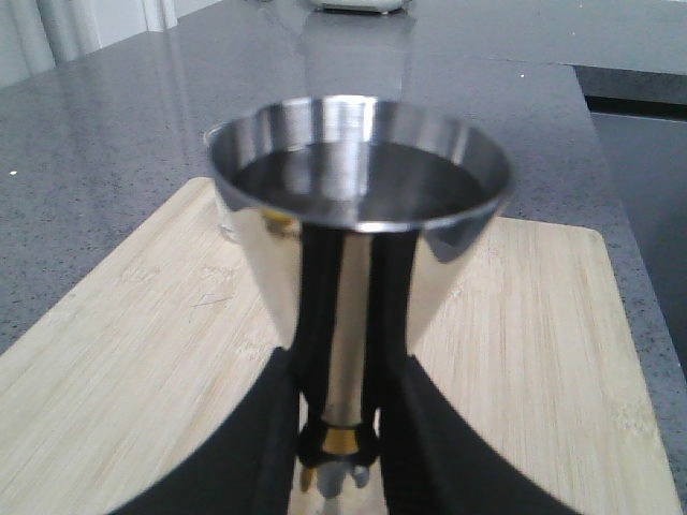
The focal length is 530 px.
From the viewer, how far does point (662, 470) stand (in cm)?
19.8

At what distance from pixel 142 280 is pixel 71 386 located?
72 millimetres

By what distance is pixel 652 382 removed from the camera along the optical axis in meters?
0.256

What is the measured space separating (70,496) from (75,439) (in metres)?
0.024

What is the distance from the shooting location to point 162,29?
0.834 m

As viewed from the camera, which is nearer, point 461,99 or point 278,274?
point 278,274

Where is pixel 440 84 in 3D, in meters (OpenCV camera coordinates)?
(0.115, -0.181, 0.634)

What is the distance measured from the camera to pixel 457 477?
70 millimetres

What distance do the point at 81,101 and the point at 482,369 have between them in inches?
20.09

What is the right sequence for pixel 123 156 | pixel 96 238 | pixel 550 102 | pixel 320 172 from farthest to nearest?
pixel 550 102
pixel 123 156
pixel 96 238
pixel 320 172

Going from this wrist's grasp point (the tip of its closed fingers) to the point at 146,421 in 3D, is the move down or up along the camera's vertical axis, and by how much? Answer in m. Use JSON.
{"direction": "down", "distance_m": 0.041}

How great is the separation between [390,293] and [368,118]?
0.135 feet

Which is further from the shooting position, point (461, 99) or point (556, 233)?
point (461, 99)

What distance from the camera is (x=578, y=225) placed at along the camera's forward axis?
1.221ft

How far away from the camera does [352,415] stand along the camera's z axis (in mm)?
102

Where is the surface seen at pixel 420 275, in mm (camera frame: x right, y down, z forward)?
(11, 5, 73)

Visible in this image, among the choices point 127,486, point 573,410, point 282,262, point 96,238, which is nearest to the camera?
point 282,262

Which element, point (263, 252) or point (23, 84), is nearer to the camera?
point (263, 252)

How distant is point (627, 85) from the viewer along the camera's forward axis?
2.289 feet

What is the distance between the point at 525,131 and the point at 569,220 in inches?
6.47

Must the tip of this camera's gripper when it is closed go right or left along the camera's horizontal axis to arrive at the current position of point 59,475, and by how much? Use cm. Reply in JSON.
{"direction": "left", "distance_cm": 10.2}

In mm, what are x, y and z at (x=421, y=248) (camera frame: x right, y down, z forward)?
(10, 2, 69)

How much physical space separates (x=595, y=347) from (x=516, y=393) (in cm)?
5.2

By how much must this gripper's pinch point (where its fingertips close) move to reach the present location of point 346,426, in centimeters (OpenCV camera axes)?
(0.1, 0.4, -1.2)

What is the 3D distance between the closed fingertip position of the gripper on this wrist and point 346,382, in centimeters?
2.5

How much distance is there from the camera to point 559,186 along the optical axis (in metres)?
0.421

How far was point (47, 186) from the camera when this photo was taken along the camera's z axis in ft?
1.339
